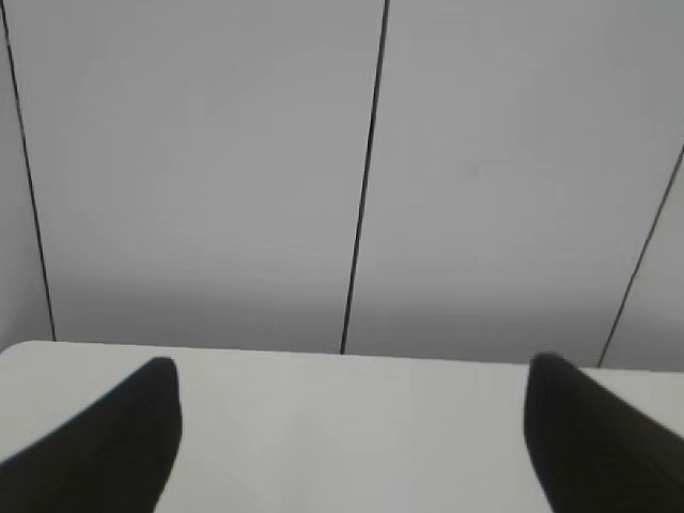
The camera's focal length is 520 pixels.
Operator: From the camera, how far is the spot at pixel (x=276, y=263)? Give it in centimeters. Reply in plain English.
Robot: From where the picture was taken, the spot at pixel (x=276, y=263) is about 59.1 centimeters away.
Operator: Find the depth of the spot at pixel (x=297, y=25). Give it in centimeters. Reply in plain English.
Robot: The estimated depth of the spot at pixel (x=297, y=25) from the camera is 48.3 centimeters.
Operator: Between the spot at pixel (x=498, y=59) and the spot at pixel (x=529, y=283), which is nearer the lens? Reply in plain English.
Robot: Comparing the spot at pixel (x=529, y=283) and the spot at pixel (x=498, y=59), the smaller distance from the camera belongs to the spot at pixel (x=498, y=59).
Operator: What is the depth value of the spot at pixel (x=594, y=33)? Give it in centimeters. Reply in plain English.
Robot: The depth of the spot at pixel (x=594, y=33) is 48.4 centimeters.
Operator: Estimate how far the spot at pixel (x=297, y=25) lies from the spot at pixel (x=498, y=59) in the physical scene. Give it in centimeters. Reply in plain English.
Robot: The estimated distance from the spot at pixel (x=297, y=25) to the spot at pixel (x=498, y=59) is 19.0 centimeters.
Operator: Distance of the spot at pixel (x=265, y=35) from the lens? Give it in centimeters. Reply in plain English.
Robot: The camera depth at the spot at pixel (x=265, y=35) is 48.7 centimeters.
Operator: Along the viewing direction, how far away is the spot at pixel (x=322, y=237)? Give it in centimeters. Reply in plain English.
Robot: The camera is separated from the spot at pixel (x=322, y=237) by 57.8 centimeters.
